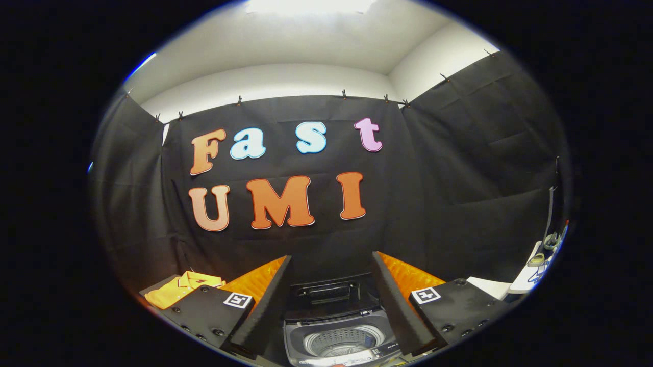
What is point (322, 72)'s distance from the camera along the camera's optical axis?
1.562m

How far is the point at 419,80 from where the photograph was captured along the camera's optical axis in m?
1.370

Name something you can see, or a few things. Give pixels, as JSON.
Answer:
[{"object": "perforated drum", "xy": [343, 340]}]

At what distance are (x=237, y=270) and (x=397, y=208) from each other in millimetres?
1136

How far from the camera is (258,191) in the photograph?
2.854 ft

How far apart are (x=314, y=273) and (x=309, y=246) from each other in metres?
0.206

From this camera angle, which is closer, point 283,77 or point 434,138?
point 434,138

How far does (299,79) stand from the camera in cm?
145.0

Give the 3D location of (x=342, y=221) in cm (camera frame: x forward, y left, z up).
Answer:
(94.7, -6.4, -23.7)

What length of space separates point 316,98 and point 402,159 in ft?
2.731

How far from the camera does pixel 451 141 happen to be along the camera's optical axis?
2.941 feet

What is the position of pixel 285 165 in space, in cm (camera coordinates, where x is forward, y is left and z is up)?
(93.5, 26.9, 14.2)

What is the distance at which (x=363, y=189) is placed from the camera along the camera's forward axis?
1.015 meters

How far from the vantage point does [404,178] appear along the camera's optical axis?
1086mm

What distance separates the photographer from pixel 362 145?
107.1cm

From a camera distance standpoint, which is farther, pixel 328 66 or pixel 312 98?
pixel 328 66

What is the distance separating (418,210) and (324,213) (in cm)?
68.2
